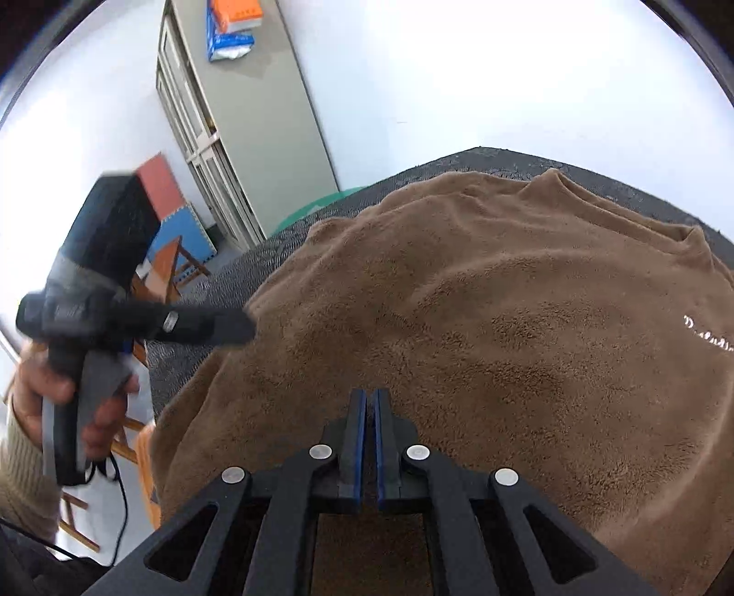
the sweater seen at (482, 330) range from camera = 14 centimeters
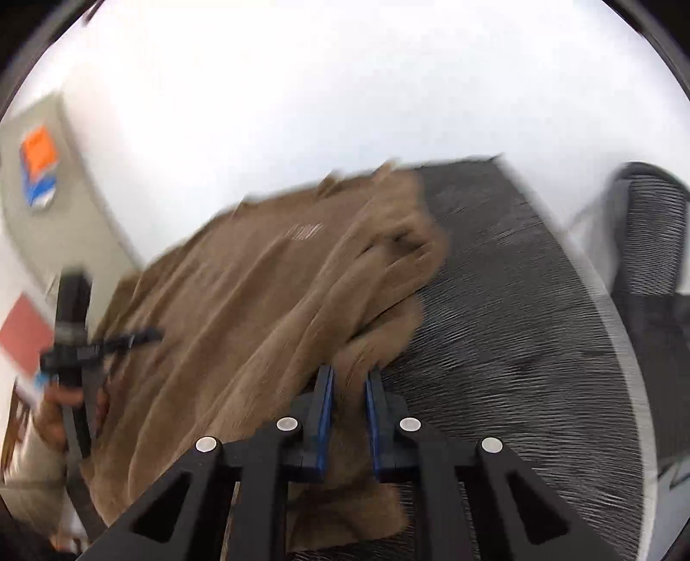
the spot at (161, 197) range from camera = 70 centimeters
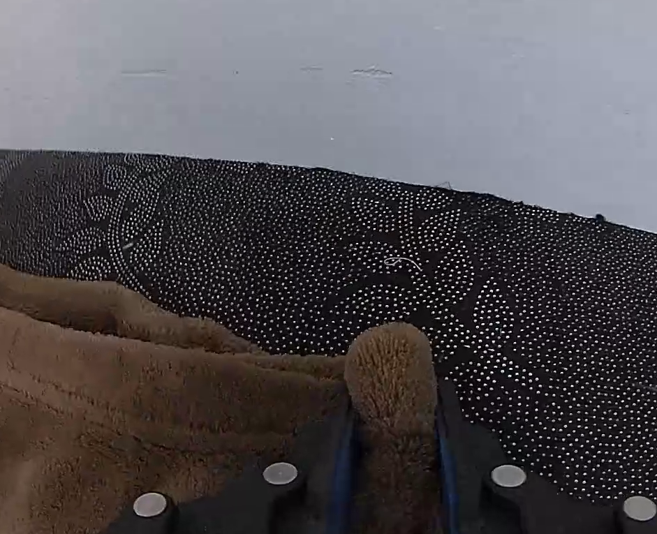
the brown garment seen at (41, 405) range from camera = 16 centimeters
